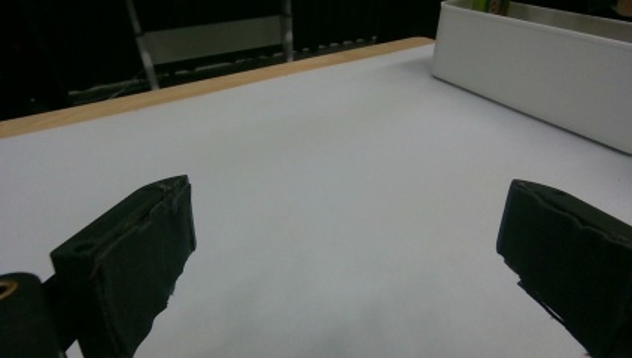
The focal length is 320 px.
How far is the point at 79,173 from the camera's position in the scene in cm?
27.8

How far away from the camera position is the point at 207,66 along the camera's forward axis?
2.110 meters

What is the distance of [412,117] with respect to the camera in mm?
372

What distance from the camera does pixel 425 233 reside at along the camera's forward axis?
23.2cm

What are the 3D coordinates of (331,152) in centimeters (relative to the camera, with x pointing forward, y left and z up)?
(31.1, -1.5, 2.6)

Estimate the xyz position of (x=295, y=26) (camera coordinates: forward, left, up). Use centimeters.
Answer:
(232.2, 14.6, 110.5)

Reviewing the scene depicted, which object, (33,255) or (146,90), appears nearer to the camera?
(33,255)

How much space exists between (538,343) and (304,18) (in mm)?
2485

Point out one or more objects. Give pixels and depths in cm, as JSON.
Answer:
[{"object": "tray", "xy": [537, 82], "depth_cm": 35.2}]

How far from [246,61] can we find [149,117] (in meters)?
1.995

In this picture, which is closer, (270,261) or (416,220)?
(270,261)

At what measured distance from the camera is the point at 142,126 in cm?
34.4

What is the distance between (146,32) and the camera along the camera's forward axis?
64.72 inches

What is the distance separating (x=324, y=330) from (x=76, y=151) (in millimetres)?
286

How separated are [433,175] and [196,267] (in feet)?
0.674

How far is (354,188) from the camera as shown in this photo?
0.887 feet

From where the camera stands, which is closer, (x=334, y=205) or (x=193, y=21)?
(x=334, y=205)

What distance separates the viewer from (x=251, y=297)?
0.190 m
